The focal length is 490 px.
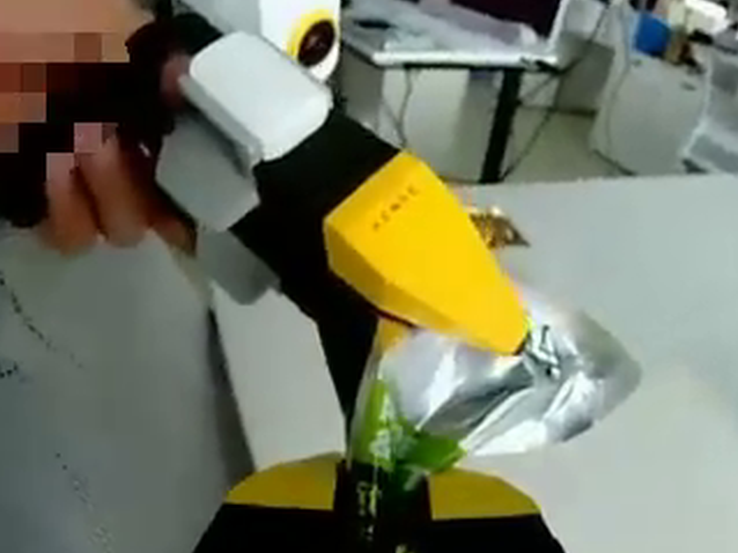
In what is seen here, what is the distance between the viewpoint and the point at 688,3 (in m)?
3.503

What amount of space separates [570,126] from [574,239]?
3.161m

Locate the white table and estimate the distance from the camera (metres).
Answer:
(727,329), 0.346 metres

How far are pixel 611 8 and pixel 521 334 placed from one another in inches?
129.50

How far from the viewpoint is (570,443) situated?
0.250m

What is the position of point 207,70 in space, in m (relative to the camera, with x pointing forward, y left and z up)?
(0.104, 0.039, 0.048)

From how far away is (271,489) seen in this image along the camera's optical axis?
0.295 feet

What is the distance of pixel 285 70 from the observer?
10.7 cm

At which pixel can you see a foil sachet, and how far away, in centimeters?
[484, 387], 11.3 centimeters

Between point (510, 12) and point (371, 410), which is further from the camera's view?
point (510, 12)

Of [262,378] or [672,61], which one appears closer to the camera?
[262,378]

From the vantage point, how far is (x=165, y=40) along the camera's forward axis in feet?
0.393

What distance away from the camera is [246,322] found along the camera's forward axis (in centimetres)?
30.5

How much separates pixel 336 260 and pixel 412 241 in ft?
0.056

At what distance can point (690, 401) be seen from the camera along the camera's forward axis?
27.8 cm

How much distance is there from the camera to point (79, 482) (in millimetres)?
198

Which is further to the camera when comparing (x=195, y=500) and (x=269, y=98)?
(x=195, y=500)

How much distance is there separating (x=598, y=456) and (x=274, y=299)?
0.226 metres

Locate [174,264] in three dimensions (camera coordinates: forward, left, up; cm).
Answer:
(34.1, 14.3, 0.7)
